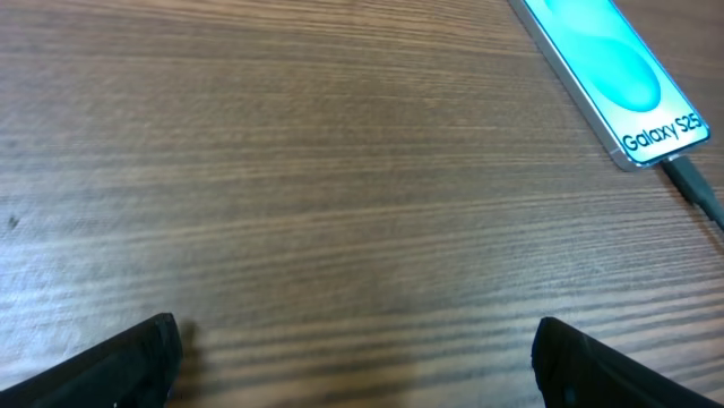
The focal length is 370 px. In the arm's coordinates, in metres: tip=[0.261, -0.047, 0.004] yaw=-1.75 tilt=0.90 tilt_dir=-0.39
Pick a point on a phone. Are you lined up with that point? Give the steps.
Phone: at (645, 119)
Spot straight below the gripper: (343, 340)
Offset right in the picture ≈ 0.151 m
Offset up in the picture ≈ 0.108 m
Picture right, in the arm's axes = (cos(yaw), sin(yaw)) = (cos(-1.75), sin(-1.75)) = (-0.178, -0.984)
Picture up, in the arm's axes = (-sin(yaw), cos(yaw)) = (0.984, -0.178)
Move = offset right * picture right + offset up * picture up = 0.151 * (-0.178, -0.984) + 0.108 * (0.984, -0.178) = (0.079, -0.168) m
Goal = tip + move = (0.261, -0.047) + (0.079, -0.168) = (0.340, -0.215) m
Length of the move = sqrt(0.079^2 + (-0.168)^2) = 0.186 m
Lined up (within 0.02 m)? 0.186 >= 0.02, so no
